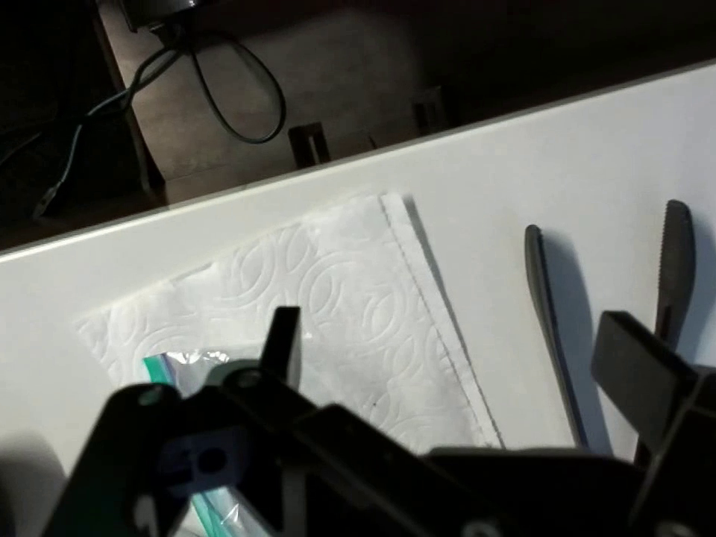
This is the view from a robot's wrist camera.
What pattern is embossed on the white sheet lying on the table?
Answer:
Overlapping circles and curved lines
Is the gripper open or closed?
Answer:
The gripper is open.
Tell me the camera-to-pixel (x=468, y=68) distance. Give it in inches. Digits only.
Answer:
43.3
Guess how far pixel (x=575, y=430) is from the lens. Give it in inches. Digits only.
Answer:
12.3
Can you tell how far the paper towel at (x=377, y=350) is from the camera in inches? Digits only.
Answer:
11.9
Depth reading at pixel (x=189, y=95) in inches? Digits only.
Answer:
43.5
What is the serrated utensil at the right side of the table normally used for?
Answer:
Cutting food
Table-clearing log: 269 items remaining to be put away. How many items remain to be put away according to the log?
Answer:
269 items
